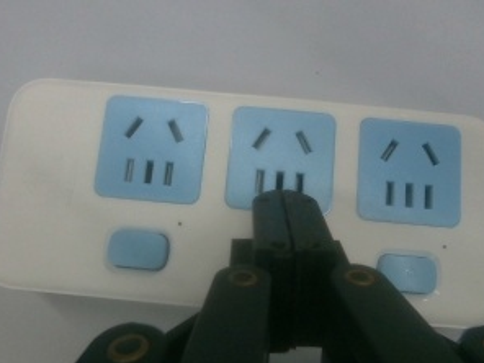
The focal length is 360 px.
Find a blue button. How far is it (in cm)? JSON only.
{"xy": [138, 247], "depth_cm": 10.5}
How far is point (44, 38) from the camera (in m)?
0.155
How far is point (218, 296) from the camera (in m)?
0.065
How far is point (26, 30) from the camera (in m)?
0.155
